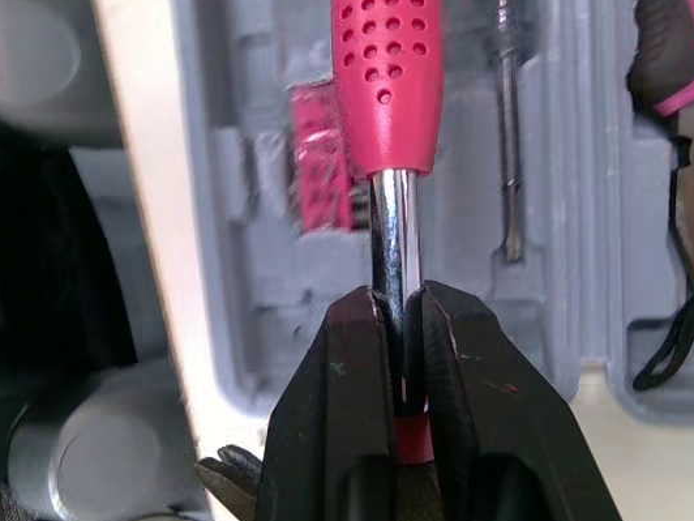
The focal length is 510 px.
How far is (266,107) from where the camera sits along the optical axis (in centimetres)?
17.4

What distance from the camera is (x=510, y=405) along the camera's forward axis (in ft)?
0.206

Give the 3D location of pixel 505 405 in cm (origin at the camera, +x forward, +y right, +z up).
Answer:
(6.3, 2.0, -1.8)

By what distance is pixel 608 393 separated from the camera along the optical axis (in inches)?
6.44

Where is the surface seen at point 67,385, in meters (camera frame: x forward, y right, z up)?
(0.319, -0.174, -0.078)

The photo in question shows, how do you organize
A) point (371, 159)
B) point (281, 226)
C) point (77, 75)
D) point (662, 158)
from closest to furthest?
1. point (371, 159)
2. point (662, 158)
3. point (281, 226)
4. point (77, 75)

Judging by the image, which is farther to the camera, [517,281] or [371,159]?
[517,281]

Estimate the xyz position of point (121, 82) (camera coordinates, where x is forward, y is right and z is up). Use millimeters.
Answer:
(198, -88, 69)

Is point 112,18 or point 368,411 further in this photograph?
point 112,18

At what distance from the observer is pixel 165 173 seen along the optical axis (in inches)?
7.82

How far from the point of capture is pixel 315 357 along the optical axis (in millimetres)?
78

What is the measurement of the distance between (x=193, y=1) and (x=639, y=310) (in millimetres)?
171

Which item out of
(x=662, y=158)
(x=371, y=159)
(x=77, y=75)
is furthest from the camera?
(x=77, y=75)

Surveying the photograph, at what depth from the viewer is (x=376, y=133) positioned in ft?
0.312

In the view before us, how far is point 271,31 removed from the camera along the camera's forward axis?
6.71 inches

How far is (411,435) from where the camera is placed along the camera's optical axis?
0.298 feet

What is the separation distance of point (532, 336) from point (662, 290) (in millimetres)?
39

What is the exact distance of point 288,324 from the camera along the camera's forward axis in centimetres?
18.4

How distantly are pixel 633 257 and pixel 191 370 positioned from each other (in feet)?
0.546

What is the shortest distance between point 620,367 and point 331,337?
11.5cm

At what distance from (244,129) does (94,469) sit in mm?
234

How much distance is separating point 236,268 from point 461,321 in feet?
0.390
